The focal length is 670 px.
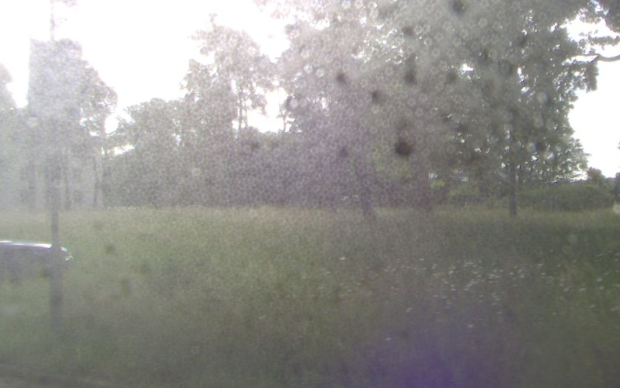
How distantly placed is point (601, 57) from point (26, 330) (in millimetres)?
17393

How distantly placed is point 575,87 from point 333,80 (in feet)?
36.3

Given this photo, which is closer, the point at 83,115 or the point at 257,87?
the point at 83,115

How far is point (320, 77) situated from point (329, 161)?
12.0ft

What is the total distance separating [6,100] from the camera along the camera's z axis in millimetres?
76373

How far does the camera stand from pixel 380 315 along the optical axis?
5.51 meters

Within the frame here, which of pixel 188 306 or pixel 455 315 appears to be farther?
pixel 188 306

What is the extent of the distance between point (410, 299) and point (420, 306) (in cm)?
51

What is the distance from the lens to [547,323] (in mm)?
5870

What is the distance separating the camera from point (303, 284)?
21.8ft

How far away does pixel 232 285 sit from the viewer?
6.75 m

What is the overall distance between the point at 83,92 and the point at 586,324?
509 centimetres

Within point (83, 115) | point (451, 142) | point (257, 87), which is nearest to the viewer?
point (83, 115)

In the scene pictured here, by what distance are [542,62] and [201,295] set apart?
18.2m

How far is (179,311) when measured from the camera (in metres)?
6.34

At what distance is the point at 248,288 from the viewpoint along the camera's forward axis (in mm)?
6509

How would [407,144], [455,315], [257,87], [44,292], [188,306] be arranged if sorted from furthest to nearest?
[257,87], [407,144], [44,292], [188,306], [455,315]

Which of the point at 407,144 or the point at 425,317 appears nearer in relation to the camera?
the point at 425,317

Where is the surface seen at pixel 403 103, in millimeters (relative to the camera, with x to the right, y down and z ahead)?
(4608, -4221, 32703)

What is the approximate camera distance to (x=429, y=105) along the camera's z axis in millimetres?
36618

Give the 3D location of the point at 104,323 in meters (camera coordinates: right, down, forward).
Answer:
(-1.89, 1.15, 6.34)

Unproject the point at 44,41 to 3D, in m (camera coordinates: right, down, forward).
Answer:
(-2.54, -1.41, 6.66)

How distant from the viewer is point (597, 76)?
21.0 m
